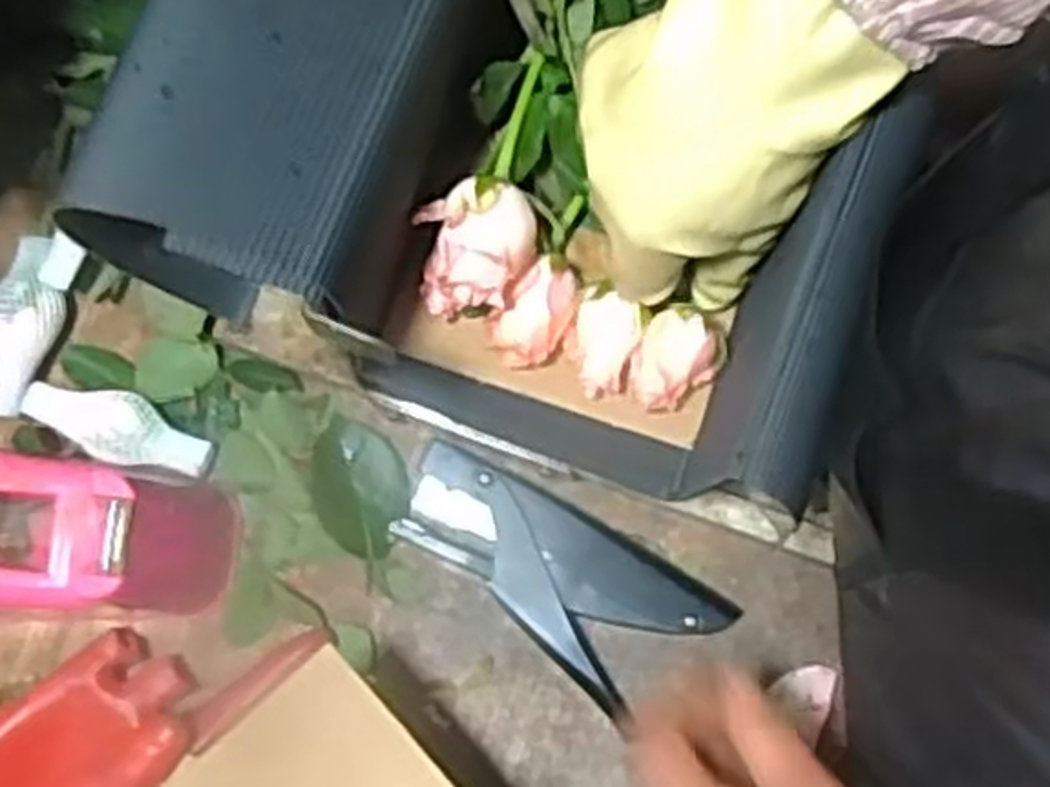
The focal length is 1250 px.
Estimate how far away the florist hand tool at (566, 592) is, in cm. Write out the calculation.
Edges: (427, 444), (728, 628)
True size across the view ≈ 15.8 cm
Apparent size = √((728 - 427)² + (628 - 444)²) = 353 px
Distance from the camera = focal length · true size / apparent size = 1250 · 15.8 / 353 = 55.9 cm
